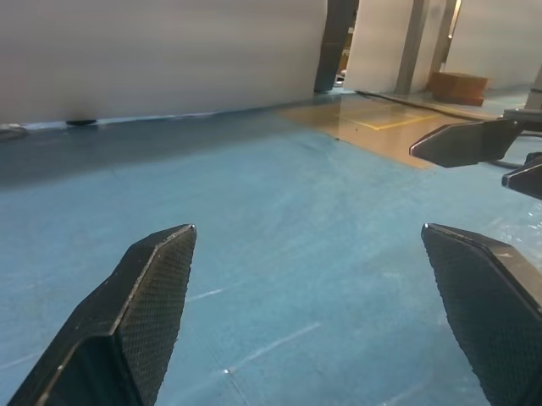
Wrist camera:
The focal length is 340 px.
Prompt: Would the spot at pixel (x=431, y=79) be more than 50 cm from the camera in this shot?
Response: Yes.

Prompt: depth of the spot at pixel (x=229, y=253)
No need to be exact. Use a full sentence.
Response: The range from the camera to the spot at pixel (x=229, y=253) is 27 cm.

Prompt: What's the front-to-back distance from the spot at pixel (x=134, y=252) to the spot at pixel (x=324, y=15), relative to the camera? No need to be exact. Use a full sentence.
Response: The spot at pixel (x=324, y=15) is more remote from the camera than the spot at pixel (x=134, y=252) by 67 cm.

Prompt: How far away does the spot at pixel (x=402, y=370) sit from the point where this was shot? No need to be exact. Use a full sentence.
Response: The picture puts the spot at pixel (x=402, y=370) at a depth of 18 cm.

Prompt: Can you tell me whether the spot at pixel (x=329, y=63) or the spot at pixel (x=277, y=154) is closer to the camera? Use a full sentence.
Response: In this photo, of the spot at pixel (x=329, y=63) and the spot at pixel (x=277, y=154), the one closer to the camera is the spot at pixel (x=277, y=154).

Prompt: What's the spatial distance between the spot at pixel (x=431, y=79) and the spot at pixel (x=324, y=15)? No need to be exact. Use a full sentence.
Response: Measured in 3D, the distance from the spot at pixel (x=431, y=79) to the spot at pixel (x=324, y=15) is 40 cm.

